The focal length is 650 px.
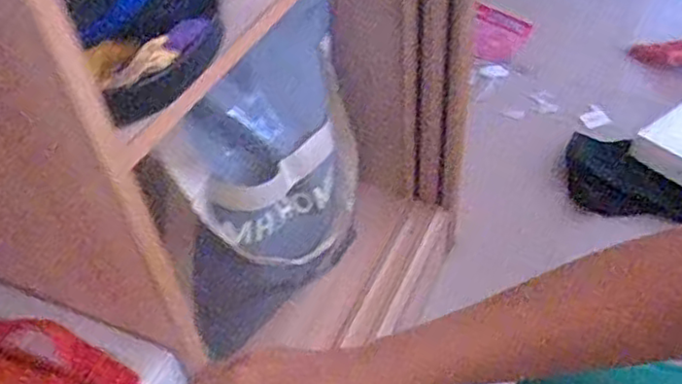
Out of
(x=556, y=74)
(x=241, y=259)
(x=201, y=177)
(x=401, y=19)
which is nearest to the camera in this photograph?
(x=201, y=177)

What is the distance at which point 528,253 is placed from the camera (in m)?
1.323

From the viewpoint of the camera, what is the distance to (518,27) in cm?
165.5

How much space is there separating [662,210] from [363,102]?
649mm

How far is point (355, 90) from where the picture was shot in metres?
1.014

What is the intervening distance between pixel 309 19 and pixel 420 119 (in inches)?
11.96

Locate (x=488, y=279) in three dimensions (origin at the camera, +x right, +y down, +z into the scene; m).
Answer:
(0.288, 0.169, 1.253)

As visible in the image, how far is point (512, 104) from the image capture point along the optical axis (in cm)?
146.9

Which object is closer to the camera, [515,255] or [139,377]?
[139,377]

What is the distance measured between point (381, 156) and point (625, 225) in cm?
54.2

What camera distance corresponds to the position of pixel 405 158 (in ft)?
3.600

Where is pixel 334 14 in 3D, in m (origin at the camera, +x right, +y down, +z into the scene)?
(-0.007, -0.250, 0.911)

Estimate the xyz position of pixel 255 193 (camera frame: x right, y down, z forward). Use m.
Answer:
(-0.092, 0.001, 0.720)

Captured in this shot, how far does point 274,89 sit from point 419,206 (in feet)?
1.474

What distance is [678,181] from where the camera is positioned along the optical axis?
47.37 inches

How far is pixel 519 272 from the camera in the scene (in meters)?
1.325

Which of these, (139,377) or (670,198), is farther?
(670,198)

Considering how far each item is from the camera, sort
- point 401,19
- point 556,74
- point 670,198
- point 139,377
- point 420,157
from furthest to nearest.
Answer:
point 556,74, point 670,198, point 420,157, point 401,19, point 139,377

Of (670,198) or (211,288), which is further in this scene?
(670,198)

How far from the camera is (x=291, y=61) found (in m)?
0.801

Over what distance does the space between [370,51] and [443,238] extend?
399mm

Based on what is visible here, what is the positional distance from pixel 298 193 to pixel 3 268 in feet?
1.040

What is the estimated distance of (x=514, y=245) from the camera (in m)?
1.328
